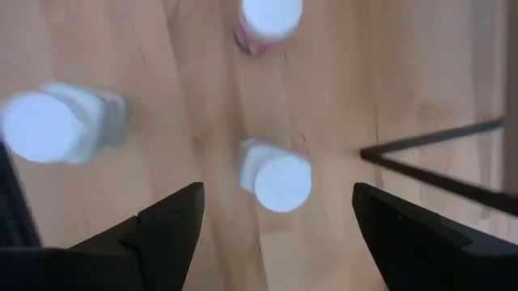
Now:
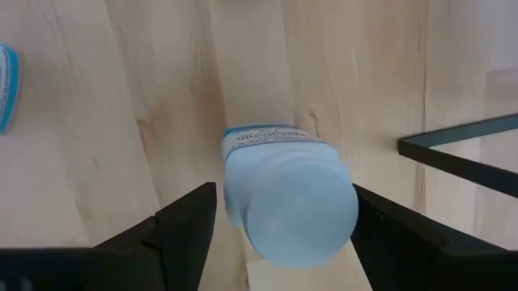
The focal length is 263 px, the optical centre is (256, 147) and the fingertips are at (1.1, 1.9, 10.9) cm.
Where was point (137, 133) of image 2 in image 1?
[191, 147]
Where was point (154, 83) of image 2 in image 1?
[203, 116]
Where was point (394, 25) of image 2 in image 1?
[353, 75]
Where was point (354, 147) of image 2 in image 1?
[330, 157]
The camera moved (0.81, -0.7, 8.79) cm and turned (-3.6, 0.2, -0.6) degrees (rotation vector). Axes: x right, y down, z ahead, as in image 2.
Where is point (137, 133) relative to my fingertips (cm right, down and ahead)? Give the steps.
In image 1: (191, 147)
Lens distortion: small
With the camera's turn undone = (191, 147) rotated by (3.6, -0.2, 0.6) degrees = (190, 130)
Shift in x = 190 - 137 = 53 px
Pixels from centre = 190 - 256 = -66 px
Depth = (focal length * move right - pixels from centre * move ahead) / shift = (263 * 0.81 - (-66) * 8.79) / 53 = (213.03 - (-580.14)) / 53 = 793.17 / 53 = 15.0 cm
Right of the camera = (x - centre x) * depth / focal length = (137 - 256) * 15.0 / 263 = -6.8 cm
Down from the camera = (y - centre y) * depth / focal length = (133 - 147) * 15.0 / 263 = -0.8 cm
From the fingertips = (right, down, depth) - fingertips = (-6.8, -0.8, 15.0) - (1.1, 1.9, 10.9) = (-7.9, -2.7, 4.1) cm
Between the fingers? no
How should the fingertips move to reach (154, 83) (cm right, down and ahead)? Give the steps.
In image 1: (203, 116)
Lens distortion: small
With the camera's turn undone = (203, 116) rotated by (3.6, -0.2, 0.6) degrees = (202, 99)
Shift in x = 202 - 154 = 48 px
Pixels from centre = 202 - 256 = -54 px
Depth = (focal length * move right - pixels from centre * move ahead) / shift = (263 * 0.81 - (-54) * 8.79) / 48 = (213.03 - (-474.66)) / 48 = 687.69 / 48 = 14.3 cm
Right of the camera = (x - centre x) * depth / focal length = (154 - 256) * 14.3 / 263 = -5.5 cm
Down from the camera = (y - centre y) * depth / focal length = (83 - 147) * 14.3 / 263 = -3.5 cm
From the fingertips = (right, down, depth) - fingertips = (-5.5, -3.5, 14.3) - (1.1, 1.9, 10.9) = (-6.6, -5.4, 3.4) cm
Between the fingers? no
